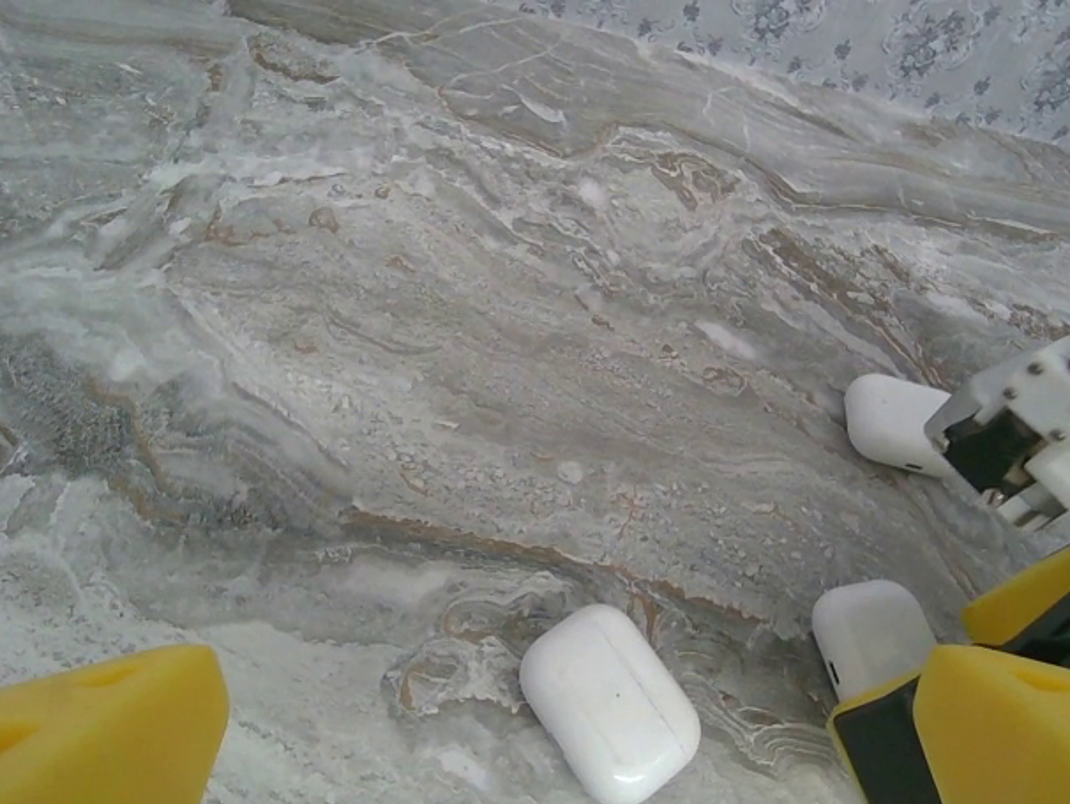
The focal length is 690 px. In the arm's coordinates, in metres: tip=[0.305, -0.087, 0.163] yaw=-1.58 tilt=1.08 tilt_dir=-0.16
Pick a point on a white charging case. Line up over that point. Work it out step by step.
White charging case: at (624, 723)
Going straight down, the gripper lands at: (432, 800)
Error right in the picture ≈ 0.056 m
Error up in the picture ≈ 0.022 m
Picture right, in the arm's axes = (cos(yaw), sin(yaw)) = (cos(-1.58), sin(-1.58)) = (-0.009, -1.000)
Picture up, in the arm's axes = (-sin(yaw), cos(yaw)) = (1.000, -0.009)
Move = error right × picture right + error up × picture up = 0.056 × (-0.009, -1.000) + 0.022 × (1.000, -0.009) = (0.021, -0.056) m
Target = tip + move = (0.305, -0.087) + (0.021, -0.056) = (0.326, -0.143) m
Length of the move = √(0.021² + (-0.056)²) = 0.060 m
Lined up before the move (within 0.02 m)? 0.060 ≥ 0.02, so no
